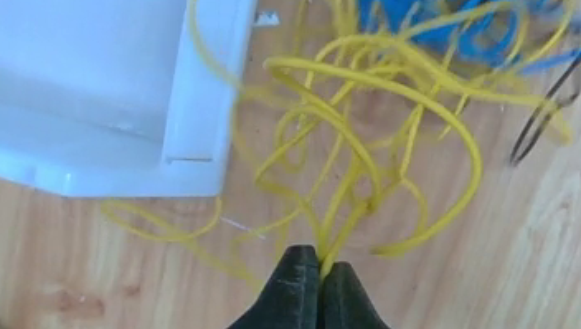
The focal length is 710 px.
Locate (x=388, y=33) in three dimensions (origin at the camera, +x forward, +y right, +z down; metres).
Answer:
(0.296, 0.041, -0.054)

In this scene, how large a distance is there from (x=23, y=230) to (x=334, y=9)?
186 mm

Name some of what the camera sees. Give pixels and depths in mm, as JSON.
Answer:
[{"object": "white bin", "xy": [200, 57], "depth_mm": 277}]

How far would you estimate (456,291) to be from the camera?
1.021 ft

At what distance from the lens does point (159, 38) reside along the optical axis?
32.2 cm

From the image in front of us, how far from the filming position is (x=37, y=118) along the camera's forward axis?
0.326 metres

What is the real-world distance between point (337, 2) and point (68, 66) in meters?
0.128

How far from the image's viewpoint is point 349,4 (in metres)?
0.302

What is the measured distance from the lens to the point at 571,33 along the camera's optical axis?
0.285 m

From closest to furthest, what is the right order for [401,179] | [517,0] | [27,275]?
[517,0], [401,179], [27,275]

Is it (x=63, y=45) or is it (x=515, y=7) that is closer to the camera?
(x=515, y=7)

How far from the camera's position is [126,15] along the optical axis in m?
0.324

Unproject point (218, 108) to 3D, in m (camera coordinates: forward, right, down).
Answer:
(0.287, -0.028, -0.022)

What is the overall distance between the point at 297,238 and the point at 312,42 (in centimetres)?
8.8

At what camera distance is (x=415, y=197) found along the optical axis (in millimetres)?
309

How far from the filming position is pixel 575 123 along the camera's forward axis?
0.289 metres

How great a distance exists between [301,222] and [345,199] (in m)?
0.024

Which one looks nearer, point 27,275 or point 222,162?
point 222,162
